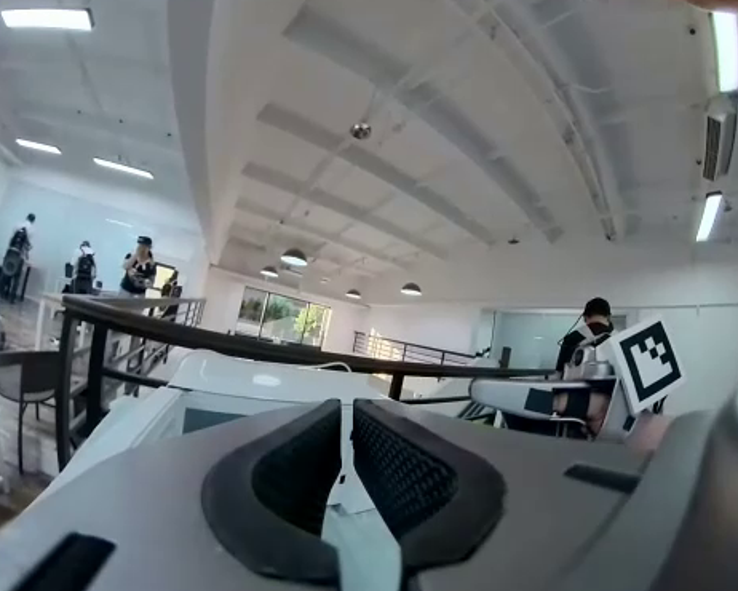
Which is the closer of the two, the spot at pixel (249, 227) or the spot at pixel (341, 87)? The spot at pixel (341, 87).
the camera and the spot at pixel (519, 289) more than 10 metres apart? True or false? False.
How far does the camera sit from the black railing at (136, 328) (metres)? Roughly 0.65 metres.
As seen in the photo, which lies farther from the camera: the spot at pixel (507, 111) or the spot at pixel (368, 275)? The spot at pixel (368, 275).
